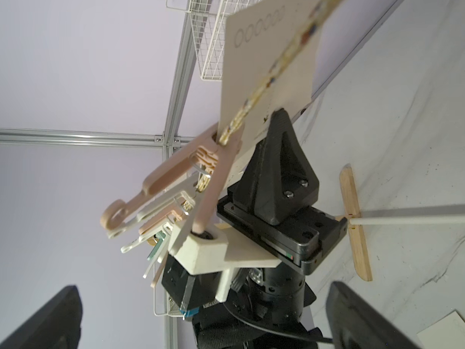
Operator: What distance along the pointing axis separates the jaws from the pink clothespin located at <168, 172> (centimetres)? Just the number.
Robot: 4.8
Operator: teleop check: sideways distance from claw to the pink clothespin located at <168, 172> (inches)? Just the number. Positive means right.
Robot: -0.7
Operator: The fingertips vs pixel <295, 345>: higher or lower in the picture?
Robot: higher
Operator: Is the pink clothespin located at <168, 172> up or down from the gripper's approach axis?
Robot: up
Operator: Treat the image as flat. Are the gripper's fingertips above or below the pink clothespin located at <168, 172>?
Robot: below
